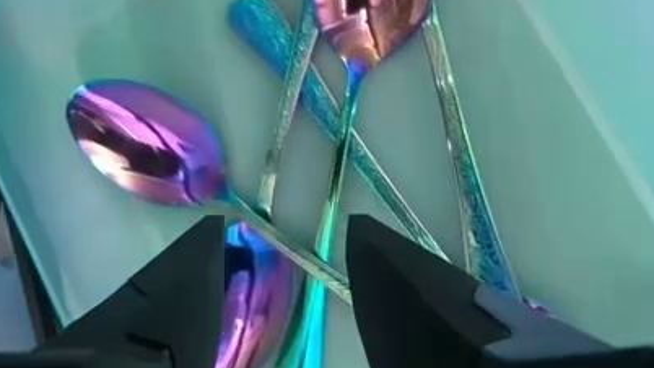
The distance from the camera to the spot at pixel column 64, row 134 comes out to 0.224 m.
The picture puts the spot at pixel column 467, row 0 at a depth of 0.199 m.
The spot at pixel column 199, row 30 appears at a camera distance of 0.212 m.
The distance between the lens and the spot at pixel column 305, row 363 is 0.210 m.
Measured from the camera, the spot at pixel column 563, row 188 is 0.199 m away.
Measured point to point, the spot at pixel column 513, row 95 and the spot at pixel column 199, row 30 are 0.123 m apart.
